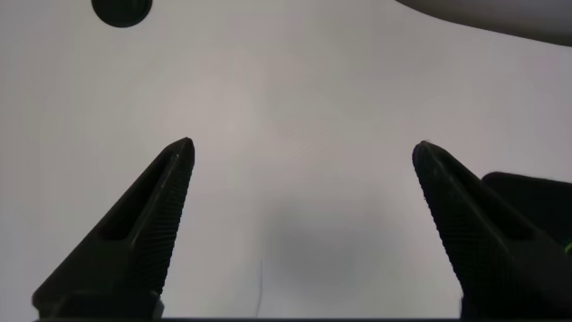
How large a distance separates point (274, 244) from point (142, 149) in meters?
0.16

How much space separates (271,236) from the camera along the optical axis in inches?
11.44

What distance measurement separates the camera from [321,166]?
29.7 cm

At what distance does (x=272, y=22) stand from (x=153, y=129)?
6.37 inches

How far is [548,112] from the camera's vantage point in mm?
317

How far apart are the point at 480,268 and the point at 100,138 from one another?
1.027ft

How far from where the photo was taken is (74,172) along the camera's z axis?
277mm

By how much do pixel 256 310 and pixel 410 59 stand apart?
0.30m

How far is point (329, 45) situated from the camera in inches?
11.90

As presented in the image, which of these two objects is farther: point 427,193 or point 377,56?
point 377,56

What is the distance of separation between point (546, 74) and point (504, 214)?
0.34m

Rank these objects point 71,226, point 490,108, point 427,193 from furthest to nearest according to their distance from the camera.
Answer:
point 490,108
point 71,226
point 427,193

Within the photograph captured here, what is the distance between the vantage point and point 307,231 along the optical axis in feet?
0.96

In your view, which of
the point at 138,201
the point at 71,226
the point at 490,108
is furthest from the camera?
the point at 490,108

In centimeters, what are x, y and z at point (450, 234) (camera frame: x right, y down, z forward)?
(5.3, 2.4, 9.5)

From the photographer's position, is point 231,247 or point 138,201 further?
point 231,247

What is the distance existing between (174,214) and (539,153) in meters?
0.38

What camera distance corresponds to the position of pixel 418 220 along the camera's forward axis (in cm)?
30.4

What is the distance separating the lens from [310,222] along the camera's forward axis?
11.59 inches

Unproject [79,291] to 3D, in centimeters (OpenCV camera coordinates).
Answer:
(-4.4, 2.8, 6.1)

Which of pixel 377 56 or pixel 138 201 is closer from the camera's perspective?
pixel 138 201

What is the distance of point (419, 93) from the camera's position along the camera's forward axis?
0.31m

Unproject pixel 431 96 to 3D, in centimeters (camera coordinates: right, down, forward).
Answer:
(15.2, -6.7, 30.9)
